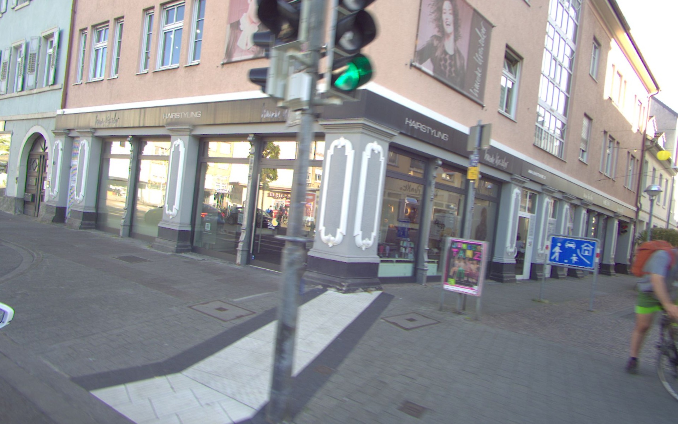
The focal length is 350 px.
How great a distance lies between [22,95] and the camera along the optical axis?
1444cm

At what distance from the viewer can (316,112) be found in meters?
2.51

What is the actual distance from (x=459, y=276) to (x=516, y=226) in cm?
629

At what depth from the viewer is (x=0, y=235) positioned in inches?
355

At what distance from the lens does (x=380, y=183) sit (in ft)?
22.9

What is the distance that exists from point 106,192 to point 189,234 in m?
5.07

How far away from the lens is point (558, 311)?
7225 millimetres

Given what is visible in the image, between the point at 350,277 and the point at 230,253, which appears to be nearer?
the point at 350,277

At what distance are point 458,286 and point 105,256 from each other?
24.6 feet

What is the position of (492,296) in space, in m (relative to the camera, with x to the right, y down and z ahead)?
(3.43, 1.64, 7.87)

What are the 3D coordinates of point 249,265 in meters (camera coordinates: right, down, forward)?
(-2.16, 1.00, 8.25)

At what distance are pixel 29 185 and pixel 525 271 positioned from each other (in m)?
20.0

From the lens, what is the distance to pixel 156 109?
31.9ft

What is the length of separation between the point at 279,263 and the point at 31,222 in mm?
10512

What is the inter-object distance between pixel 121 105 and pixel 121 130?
0.73 metres

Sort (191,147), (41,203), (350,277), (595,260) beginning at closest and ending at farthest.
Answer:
(350,277), (595,260), (191,147), (41,203)

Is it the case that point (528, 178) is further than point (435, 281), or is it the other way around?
point (528, 178)

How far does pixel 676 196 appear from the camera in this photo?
104ft

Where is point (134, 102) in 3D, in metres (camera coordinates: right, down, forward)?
(-6.11, -3.39, 10.30)

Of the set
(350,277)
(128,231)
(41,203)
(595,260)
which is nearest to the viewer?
(350,277)

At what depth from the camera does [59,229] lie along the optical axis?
11131 millimetres

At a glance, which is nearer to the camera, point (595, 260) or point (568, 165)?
point (595, 260)

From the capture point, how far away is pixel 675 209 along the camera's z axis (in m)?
31.6
